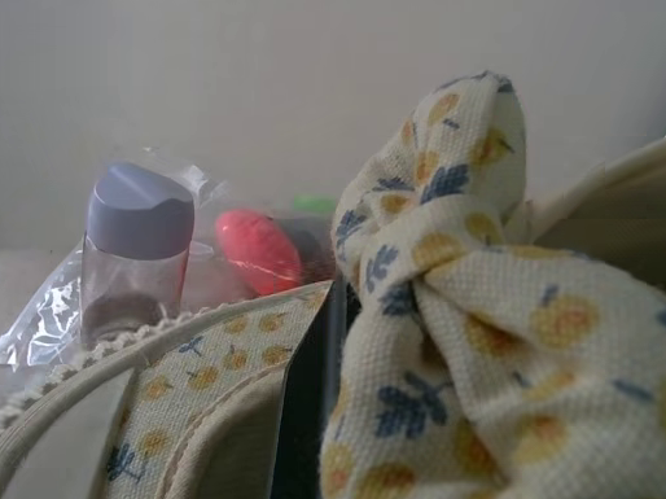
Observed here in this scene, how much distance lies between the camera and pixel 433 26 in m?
0.62

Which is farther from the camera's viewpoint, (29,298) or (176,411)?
(29,298)

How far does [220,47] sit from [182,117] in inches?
3.77

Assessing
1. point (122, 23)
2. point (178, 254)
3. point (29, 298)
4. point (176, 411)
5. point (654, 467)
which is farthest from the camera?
point (122, 23)

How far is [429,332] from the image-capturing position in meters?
0.06

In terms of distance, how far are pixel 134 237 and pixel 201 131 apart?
348 millimetres

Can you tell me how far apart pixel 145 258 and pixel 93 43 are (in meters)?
0.35

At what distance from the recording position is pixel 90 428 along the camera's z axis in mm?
99

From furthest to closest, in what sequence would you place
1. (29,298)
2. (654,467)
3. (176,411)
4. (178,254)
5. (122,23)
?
1. (122,23)
2. (29,298)
3. (178,254)
4. (176,411)
5. (654,467)

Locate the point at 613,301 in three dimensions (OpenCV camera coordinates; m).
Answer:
(0.036, 0.007, 0.064)

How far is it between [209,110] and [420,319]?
0.59 metres

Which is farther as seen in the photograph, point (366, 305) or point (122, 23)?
point (122, 23)

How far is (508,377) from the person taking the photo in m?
0.06

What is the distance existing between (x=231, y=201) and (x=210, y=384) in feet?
1.18

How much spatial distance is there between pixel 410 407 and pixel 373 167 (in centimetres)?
4.5

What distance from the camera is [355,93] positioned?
631mm

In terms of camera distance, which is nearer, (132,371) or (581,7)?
(132,371)

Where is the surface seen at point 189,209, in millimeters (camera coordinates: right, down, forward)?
(-88, -25, 317)

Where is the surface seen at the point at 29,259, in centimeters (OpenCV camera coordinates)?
(-26.1, 0.9, 44.6)

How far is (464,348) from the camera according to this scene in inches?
2.39

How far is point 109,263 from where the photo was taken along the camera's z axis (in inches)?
12.38

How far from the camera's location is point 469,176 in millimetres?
69

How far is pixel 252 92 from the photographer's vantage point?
0.60 m
